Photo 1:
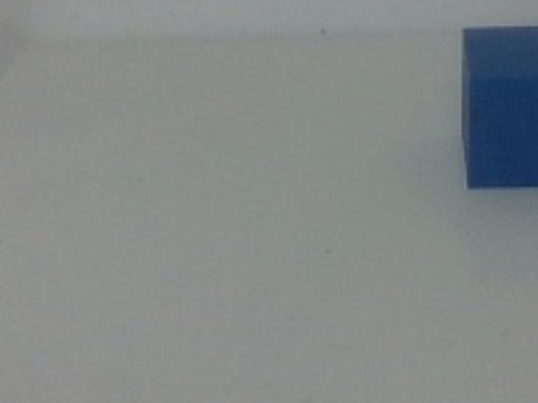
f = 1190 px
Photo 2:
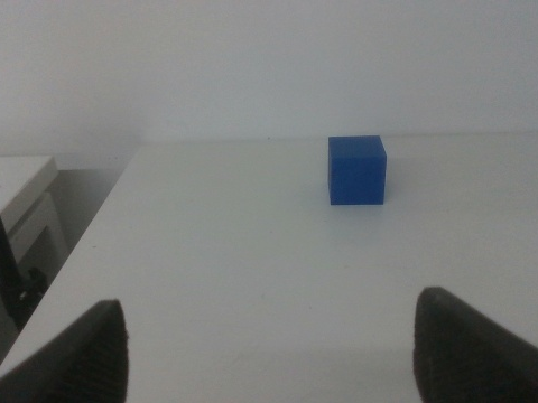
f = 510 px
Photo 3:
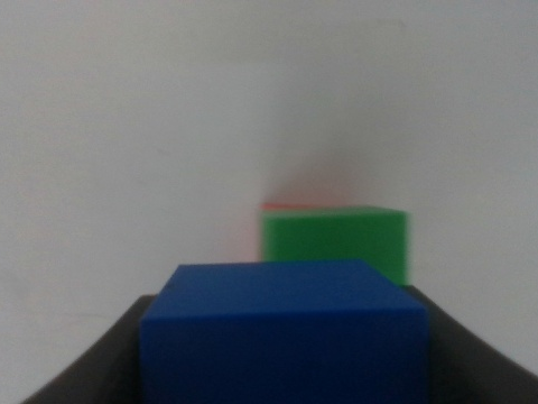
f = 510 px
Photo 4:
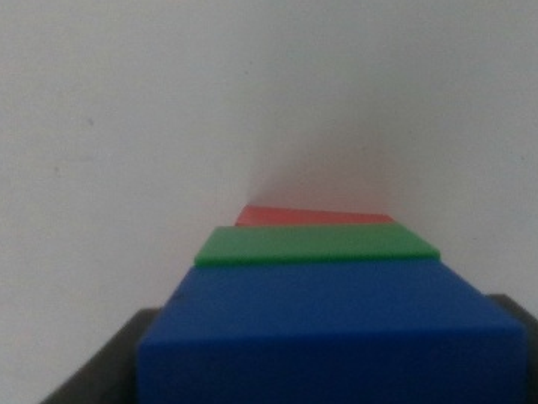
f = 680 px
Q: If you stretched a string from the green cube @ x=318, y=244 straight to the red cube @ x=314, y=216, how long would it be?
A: 1.8 inches
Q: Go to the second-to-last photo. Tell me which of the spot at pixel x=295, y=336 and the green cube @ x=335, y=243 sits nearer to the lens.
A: The spot at pixel x=295, y=336
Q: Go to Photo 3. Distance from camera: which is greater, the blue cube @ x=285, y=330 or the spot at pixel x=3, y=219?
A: The spot at pixel x=3, y=219
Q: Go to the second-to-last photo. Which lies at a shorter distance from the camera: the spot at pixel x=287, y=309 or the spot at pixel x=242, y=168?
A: The spot at pixel x=287, y=309
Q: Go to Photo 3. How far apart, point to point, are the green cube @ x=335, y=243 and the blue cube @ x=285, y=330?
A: 4.4 inches
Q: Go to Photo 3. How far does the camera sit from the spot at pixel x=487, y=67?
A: 11.1 inches
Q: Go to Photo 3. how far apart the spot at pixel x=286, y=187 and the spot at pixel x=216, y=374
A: 7.4 inches
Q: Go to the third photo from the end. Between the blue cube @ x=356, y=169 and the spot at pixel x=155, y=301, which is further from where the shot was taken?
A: The blue cube @ x=356, y=169
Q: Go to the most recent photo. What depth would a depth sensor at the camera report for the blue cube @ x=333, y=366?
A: 3.6 inches
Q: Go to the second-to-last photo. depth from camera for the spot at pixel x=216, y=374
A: 3.5 inches
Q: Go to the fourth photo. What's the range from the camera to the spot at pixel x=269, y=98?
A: 8.8 inches
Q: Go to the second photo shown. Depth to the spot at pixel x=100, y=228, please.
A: 18.5 inches
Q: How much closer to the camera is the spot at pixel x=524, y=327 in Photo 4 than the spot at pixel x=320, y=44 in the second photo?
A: 18.4 inches
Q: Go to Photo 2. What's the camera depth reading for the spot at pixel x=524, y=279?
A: 14.8 inches
